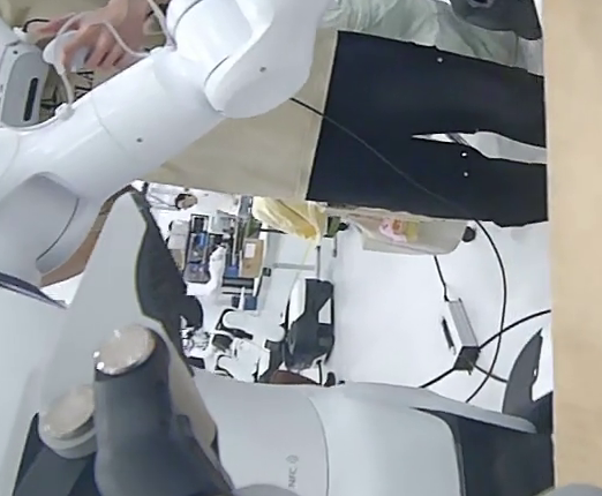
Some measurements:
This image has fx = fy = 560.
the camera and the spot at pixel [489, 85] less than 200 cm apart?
yes

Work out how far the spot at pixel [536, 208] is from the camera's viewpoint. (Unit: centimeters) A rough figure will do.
105 cm

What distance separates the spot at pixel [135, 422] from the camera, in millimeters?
82 mm

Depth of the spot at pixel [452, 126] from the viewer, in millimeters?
933 mm

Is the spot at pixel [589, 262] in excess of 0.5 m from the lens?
no

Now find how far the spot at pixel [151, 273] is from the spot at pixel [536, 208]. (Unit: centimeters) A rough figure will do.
106 cm

